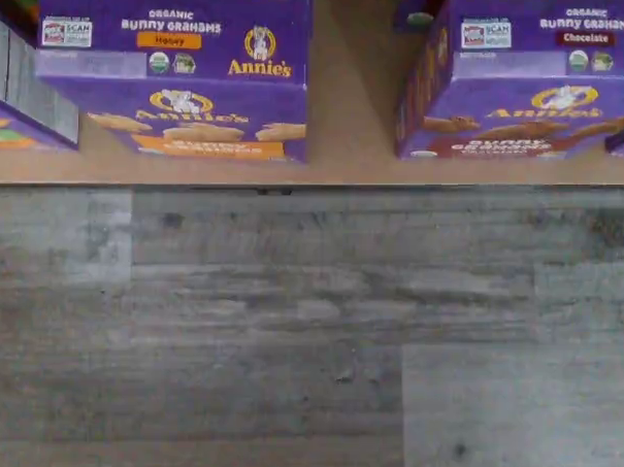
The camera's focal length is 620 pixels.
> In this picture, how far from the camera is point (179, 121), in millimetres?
381 millimetres
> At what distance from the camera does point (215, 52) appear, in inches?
12.4 inches
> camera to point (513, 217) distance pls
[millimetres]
584 millimetres
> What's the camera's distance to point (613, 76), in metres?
0.317 metres
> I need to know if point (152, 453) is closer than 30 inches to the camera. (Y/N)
Y
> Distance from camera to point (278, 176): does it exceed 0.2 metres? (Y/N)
Y
